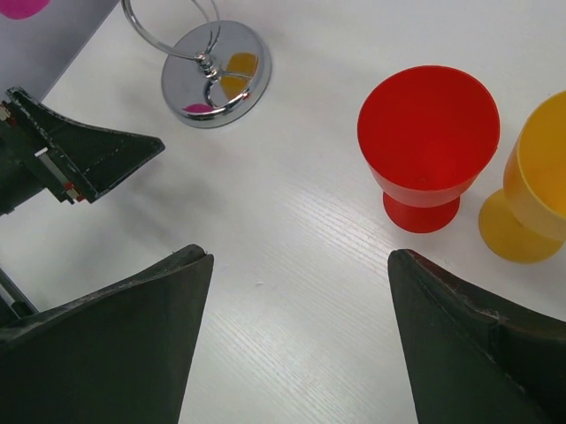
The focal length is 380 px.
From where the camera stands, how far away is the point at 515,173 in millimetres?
213

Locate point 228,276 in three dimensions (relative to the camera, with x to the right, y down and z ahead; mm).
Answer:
(-58, 71, 422)

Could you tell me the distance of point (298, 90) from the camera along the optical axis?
456 mm

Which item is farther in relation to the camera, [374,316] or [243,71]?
[243,71]

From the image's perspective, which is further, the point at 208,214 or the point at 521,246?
the point at 208,214

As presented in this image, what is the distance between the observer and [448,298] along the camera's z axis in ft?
0.298

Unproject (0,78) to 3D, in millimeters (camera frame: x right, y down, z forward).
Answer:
(-421, -200, 588)

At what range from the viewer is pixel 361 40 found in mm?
447

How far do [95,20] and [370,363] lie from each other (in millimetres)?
675

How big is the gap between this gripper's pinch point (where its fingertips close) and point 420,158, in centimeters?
16.3

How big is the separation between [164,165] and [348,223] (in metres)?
0.245

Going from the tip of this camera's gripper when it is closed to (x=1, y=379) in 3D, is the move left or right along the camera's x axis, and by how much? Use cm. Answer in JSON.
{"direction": "left", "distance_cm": 4.4}

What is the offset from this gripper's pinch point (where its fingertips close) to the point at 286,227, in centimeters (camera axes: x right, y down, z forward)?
(-0.2, -0.1, 26.6)

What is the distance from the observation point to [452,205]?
0.365 metres

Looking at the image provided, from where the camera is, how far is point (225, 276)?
1.388 feet

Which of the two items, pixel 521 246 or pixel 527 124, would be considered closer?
pixel 527 124

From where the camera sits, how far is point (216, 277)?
426 millimetres

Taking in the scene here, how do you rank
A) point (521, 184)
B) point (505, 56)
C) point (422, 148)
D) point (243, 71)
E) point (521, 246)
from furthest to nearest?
1. point (243, 71)
2. point (505, 56)
3. point (521, 246)
4. point (422, 148)
5. point (521, 184)

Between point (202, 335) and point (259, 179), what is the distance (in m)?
0.181

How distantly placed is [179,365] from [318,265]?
0.284m

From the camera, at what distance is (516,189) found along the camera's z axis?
21.9 cm

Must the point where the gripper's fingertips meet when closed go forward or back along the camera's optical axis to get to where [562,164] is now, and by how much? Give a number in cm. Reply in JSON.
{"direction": "forward", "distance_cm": 9.6}

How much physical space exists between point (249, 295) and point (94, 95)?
1.242ft

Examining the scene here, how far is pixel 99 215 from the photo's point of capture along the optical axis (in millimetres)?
499

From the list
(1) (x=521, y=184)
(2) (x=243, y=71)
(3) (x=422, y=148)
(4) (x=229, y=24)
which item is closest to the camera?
(1) (x=521, y=184)

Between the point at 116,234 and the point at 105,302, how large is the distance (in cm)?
42.7

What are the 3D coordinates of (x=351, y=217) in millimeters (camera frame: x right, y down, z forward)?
(72, 6, 396)
